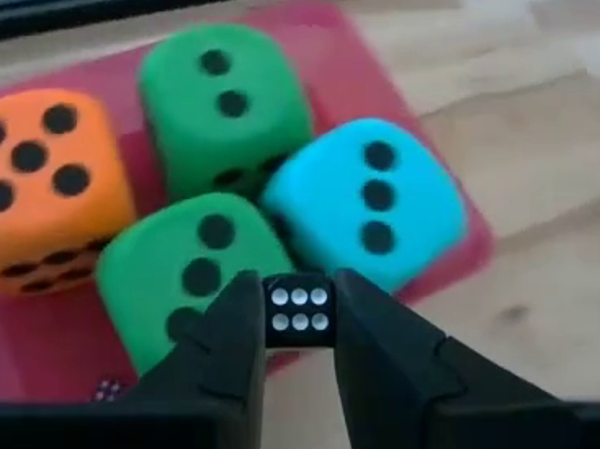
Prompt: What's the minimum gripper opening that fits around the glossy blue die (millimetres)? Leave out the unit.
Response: 84

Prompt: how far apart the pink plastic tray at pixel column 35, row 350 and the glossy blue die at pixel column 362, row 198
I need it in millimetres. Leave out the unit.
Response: 190

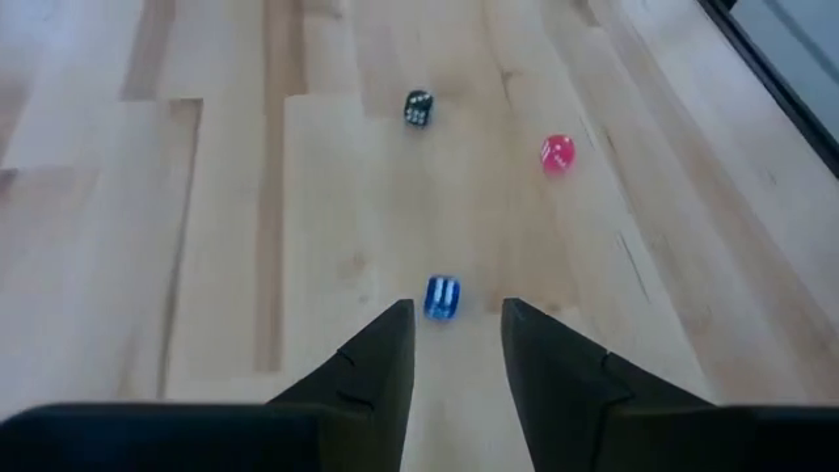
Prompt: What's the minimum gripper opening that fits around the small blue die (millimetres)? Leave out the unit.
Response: 13

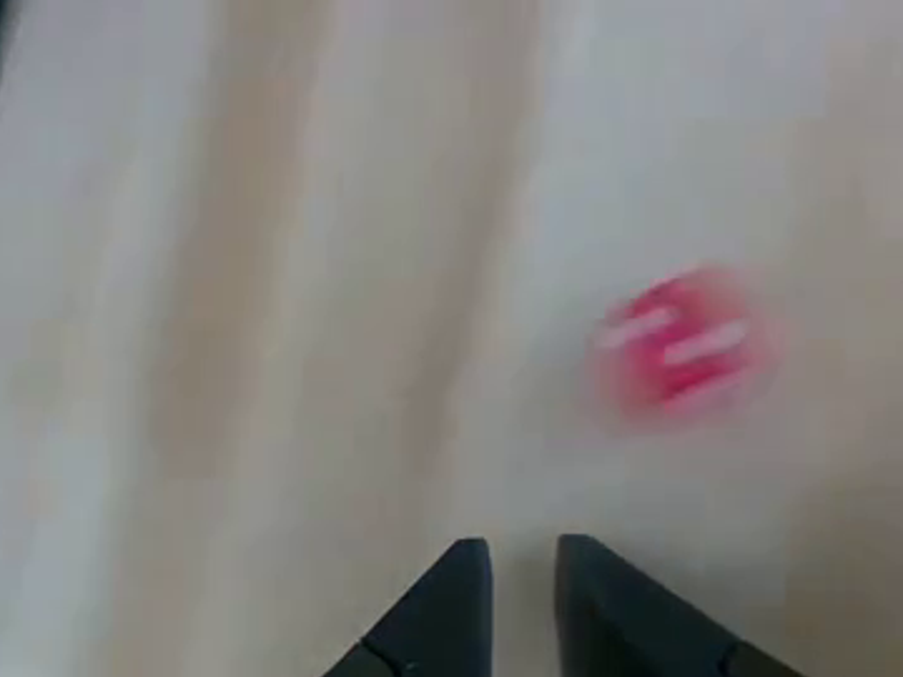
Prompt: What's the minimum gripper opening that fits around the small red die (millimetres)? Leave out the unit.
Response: 20

